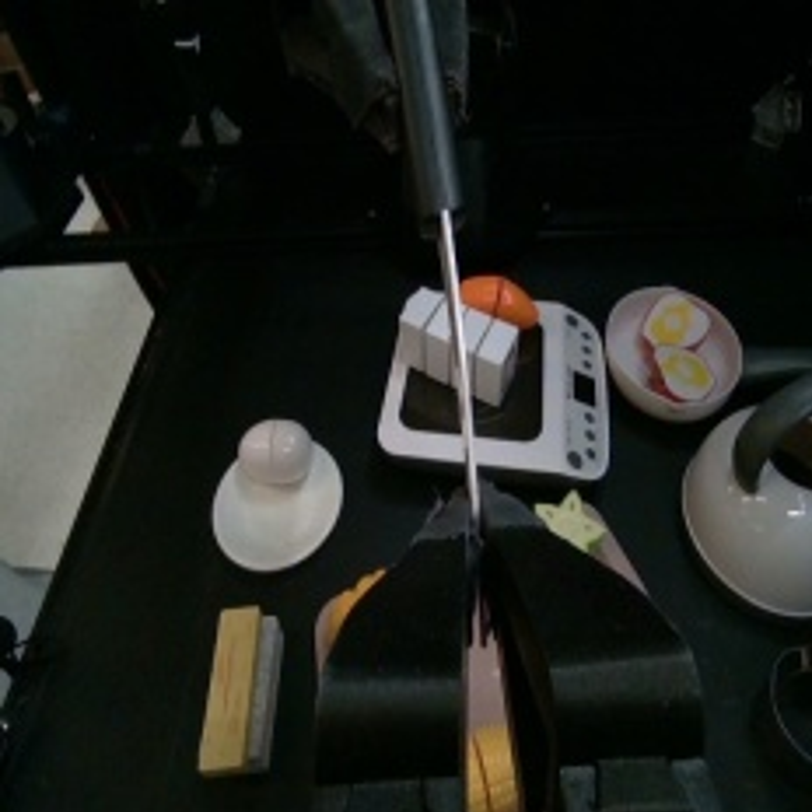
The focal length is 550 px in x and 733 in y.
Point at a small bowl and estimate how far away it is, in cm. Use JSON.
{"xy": [628, 348], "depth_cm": 56.4}
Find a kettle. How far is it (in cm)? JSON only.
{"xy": [775, 498], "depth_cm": 39.5}
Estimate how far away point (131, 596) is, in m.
0.42
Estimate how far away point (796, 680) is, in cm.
36.9
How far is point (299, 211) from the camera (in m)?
0.71
